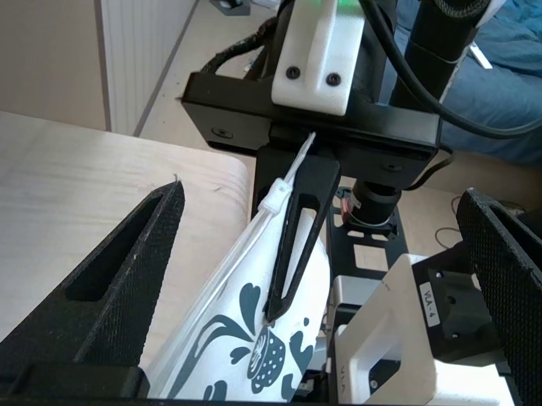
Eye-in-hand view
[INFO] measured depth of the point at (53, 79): 17.2 in
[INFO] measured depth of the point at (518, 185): 70.2 in
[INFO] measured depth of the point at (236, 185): 18.5 in
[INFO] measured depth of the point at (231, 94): 6.8 in
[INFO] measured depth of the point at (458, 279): 12.1 in
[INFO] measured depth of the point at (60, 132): 18.0 in
